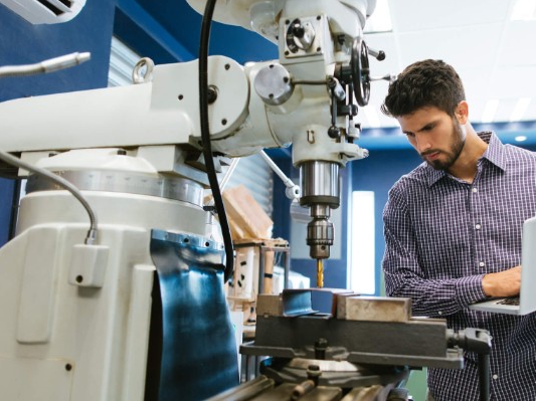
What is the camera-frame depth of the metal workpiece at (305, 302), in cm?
75.5
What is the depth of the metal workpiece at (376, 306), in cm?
70.3
